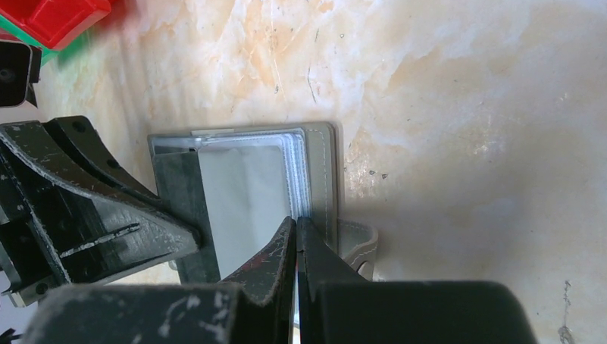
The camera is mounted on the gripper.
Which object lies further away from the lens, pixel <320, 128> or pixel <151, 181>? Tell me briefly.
Farther: pixel <151, 181>

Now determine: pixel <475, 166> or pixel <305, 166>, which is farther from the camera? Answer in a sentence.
Pixel <305, 166> is deeper.

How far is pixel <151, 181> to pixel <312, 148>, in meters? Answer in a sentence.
That's roughly 0.174 m.

